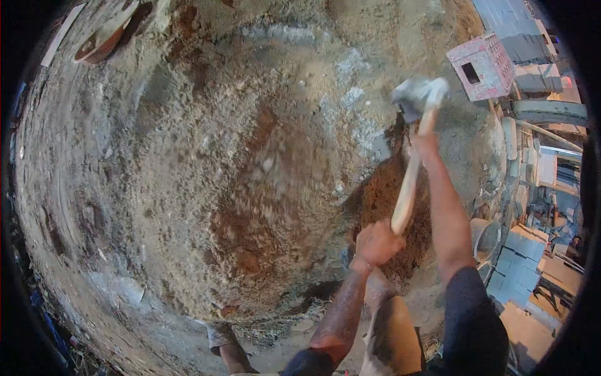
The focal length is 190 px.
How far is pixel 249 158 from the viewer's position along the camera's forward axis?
1.611 ft

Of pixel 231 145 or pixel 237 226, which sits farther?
pixel 231 145

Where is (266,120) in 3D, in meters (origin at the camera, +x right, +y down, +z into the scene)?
(-0.115, -0.211, 0.590)

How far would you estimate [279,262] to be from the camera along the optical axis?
1.444 feet

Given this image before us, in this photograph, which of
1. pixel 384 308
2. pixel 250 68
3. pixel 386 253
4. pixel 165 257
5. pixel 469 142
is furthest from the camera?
pixel 469 142

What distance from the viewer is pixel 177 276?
0.382 meters

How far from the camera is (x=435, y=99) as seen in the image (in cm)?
45.7

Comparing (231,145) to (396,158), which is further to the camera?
(396,158)

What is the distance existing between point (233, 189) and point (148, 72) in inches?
22.39

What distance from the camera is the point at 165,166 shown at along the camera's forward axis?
1.529ft

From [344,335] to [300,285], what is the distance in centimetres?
33.8

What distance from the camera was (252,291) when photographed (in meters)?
0.375

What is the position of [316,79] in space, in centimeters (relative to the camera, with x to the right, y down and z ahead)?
(5.6, -42.9, 69.4)

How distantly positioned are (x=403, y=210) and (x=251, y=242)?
0.330m

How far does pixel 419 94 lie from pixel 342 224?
584mm

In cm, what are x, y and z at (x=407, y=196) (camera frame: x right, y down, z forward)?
(22.8, 2.4, 37.2)

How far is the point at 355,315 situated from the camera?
283 millimetres

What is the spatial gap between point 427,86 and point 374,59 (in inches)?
9.64

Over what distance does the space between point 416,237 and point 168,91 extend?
1373mm

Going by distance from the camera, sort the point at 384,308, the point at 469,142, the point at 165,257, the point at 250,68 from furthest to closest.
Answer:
the point at 469,142 > the point at 250,68 > the point at 165,257 > the point at 384,308

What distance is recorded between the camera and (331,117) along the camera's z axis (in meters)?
0.701

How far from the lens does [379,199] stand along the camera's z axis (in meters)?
0.836

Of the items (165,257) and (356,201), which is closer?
(165,257)
